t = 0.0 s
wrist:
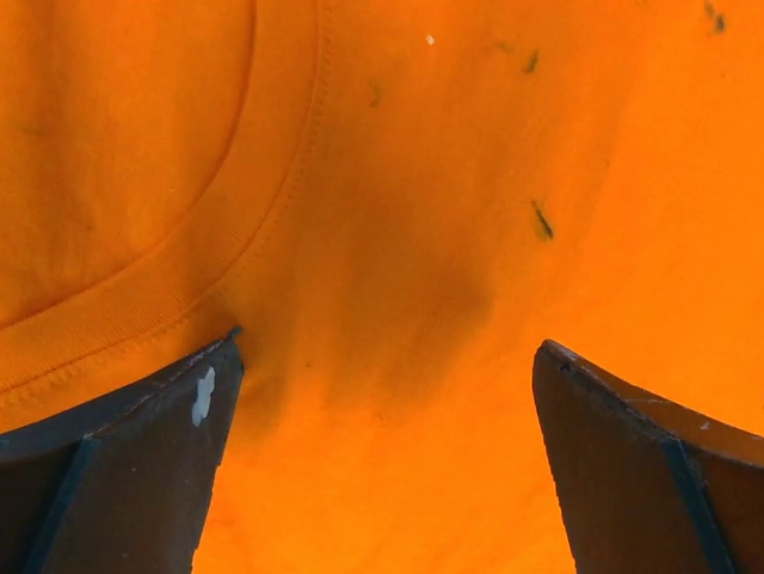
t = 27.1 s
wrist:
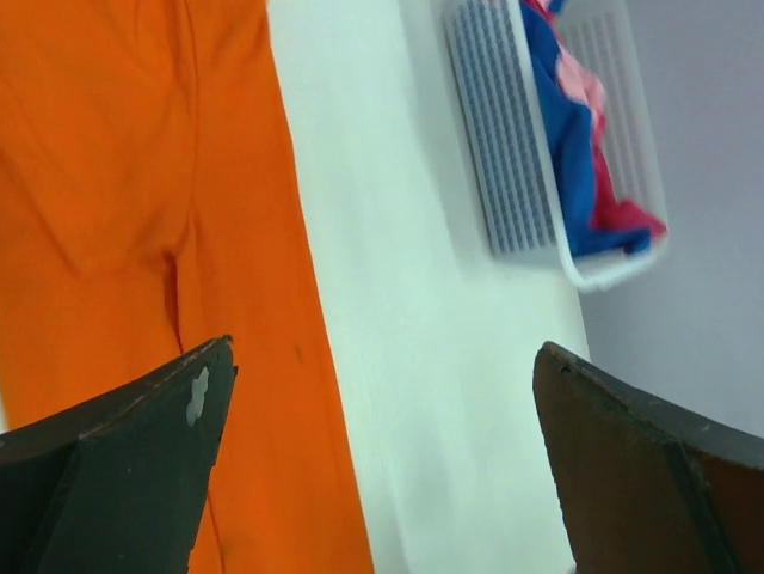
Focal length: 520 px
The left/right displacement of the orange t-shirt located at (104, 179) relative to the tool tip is 16.5 cm to the left.
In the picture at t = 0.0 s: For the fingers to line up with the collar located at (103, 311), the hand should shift 7.3 cm to the left.
